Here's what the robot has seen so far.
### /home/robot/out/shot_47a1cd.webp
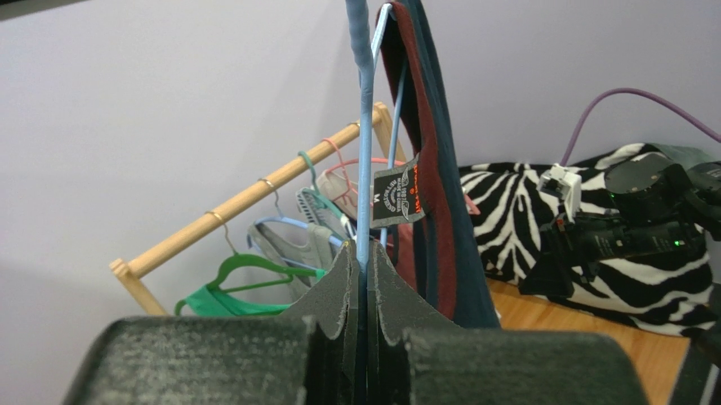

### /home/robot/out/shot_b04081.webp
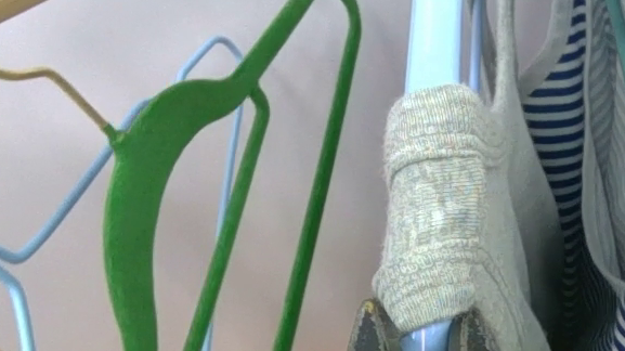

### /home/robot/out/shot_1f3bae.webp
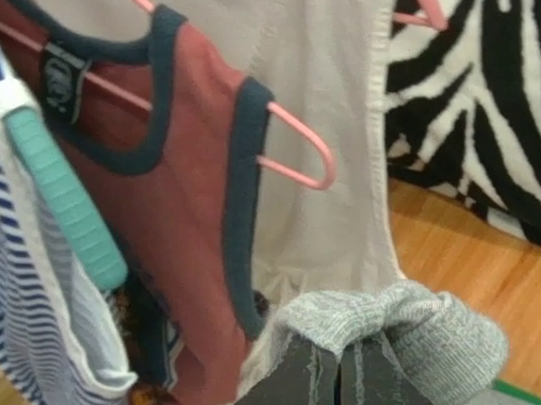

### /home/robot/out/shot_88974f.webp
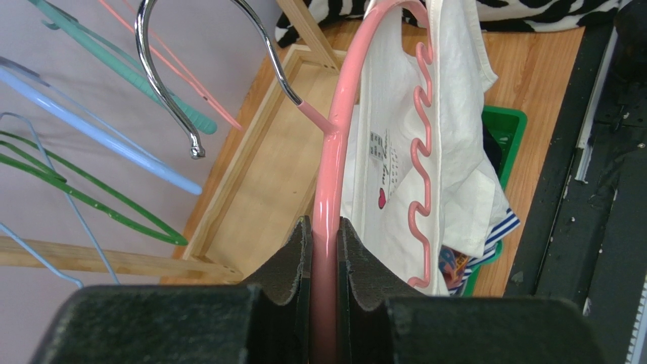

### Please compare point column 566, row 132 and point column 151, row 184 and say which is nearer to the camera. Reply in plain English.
Point column 566, row 132 is nearer the lens.

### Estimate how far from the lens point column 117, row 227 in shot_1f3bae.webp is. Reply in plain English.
21.8in.

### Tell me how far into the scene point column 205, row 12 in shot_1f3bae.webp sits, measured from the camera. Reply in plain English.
It's roughly 20.6in from the lens.

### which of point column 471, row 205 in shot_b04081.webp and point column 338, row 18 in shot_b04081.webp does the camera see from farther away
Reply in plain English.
That would be point column 338, row 18 in shot_b04081.webp.

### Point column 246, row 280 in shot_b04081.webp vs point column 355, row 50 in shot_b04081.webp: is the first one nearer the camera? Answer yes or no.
no

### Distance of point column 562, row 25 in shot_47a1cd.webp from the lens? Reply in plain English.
Looks like 30.1in.

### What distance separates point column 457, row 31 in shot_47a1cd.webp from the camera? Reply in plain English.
It's roughly 36.5in from the lens.

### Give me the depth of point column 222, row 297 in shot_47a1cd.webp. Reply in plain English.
I'd estimate 25.3in.

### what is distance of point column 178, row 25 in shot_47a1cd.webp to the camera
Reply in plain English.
Around 26.9in.

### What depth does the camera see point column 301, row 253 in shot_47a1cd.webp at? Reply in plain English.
It's about 25.6in away.

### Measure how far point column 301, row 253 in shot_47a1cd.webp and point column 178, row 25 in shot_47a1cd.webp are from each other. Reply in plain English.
Best guess: 19.3in.

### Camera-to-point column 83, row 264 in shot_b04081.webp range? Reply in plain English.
Roughly 22.4in.

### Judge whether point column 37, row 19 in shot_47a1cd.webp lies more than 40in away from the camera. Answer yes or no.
no

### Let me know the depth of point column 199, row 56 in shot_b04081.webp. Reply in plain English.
18.8in from the camera.

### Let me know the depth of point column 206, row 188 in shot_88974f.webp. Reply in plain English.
The depth is 33.0in.

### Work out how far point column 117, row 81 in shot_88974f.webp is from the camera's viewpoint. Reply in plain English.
23.9in from the camera.

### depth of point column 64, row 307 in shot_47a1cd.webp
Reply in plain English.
25.4in.

